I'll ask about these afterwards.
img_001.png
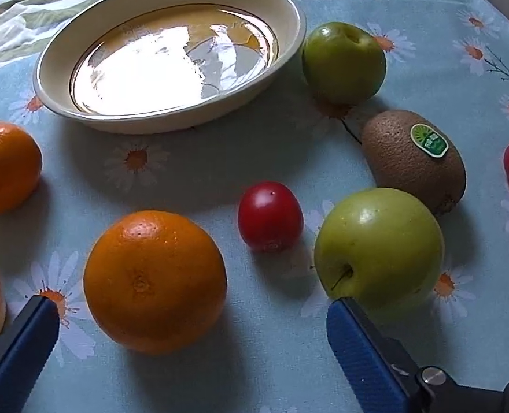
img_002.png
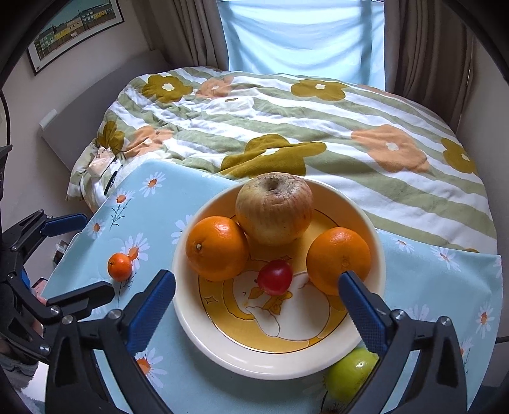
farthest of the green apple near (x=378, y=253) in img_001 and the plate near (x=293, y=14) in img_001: plate
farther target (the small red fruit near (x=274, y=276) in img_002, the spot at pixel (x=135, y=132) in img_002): spot at pixel (x=135, y=132) in img_002
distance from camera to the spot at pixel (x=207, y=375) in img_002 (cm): 14.2
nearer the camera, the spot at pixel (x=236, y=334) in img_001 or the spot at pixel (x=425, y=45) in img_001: spot at pixel (x=236, y=334) in img_001
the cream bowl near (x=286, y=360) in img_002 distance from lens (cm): 12.9
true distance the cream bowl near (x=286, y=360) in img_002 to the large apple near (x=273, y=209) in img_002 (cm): 12.7
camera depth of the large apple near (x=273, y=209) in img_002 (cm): 15.1
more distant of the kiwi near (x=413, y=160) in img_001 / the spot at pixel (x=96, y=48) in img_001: spot at pixel (x=96, y=48) in img_001
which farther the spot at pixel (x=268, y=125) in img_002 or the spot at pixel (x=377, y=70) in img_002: spot at pixel (x=377, y=70) in img_002
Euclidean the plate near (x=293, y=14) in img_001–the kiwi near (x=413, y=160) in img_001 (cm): 14.3
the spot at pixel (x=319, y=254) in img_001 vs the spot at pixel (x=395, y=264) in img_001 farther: spot at pixel (x=319, y=254) in img_001
